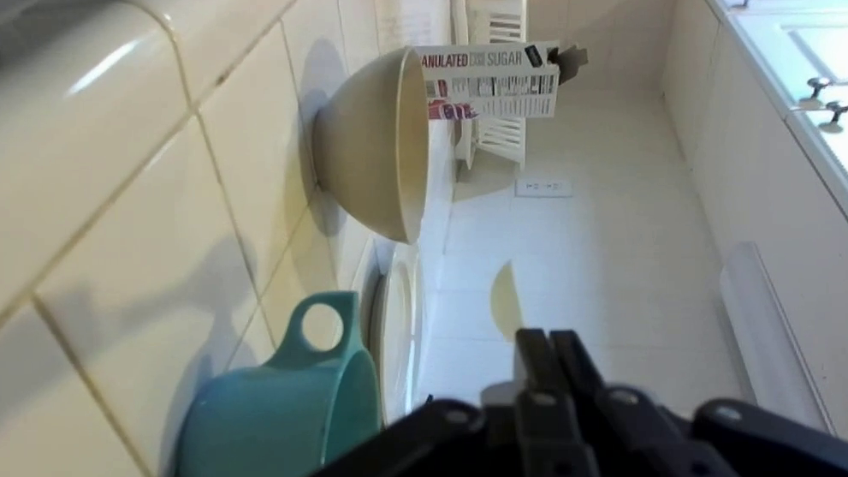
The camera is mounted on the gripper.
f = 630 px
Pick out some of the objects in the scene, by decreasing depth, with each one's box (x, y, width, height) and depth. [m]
white power outlet: [515, 178, 57, 20]; 1.336 m
white plate: [371, 246, 45, 180]; 0.636 m
beige bowl: [312, 47, 117, 197]; 0.353 m

